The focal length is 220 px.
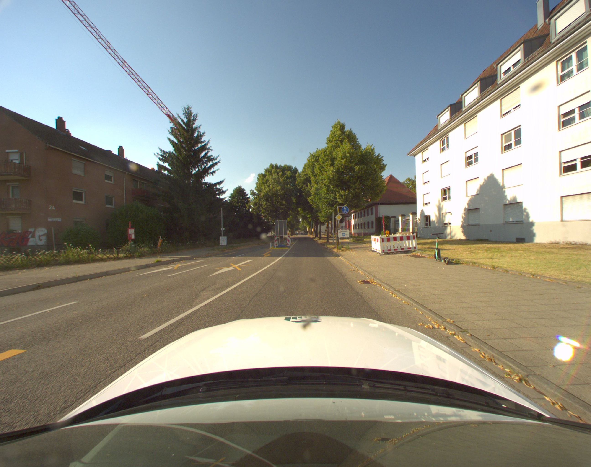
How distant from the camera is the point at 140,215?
75.1ft

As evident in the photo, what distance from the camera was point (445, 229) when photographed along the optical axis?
79.3ft

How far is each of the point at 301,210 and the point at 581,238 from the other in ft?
167

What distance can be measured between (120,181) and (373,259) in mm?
30245

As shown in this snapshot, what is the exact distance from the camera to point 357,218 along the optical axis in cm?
6370

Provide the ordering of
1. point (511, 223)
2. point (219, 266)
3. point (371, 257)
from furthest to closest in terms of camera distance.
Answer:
point (511, 223) → point (371, 257) → point (219, 266)

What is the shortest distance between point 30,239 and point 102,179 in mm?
8357

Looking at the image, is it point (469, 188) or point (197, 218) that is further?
point (197, 218)

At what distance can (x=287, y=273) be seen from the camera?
27.9ft

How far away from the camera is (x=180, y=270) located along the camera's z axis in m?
9.41

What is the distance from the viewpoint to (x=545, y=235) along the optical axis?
14.2 m

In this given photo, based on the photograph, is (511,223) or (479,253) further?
(511,223)

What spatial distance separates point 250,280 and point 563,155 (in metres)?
19.3

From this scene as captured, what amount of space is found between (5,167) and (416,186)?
41.2m

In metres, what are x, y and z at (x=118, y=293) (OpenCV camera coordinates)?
(-4.82, 1.61, 5.89)

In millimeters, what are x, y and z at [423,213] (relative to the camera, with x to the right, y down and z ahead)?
(16006, -2362, 28624)

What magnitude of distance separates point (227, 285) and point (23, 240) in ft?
80.3

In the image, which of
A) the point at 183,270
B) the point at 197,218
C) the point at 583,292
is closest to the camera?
the point at 583,292

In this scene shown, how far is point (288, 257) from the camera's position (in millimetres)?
14117

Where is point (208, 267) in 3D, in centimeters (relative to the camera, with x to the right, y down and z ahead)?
(-410, 158, 995)

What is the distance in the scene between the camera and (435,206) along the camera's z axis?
26.0 metres

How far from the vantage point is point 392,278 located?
702 centimetres

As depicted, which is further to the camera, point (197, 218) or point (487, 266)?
point (197, 218)
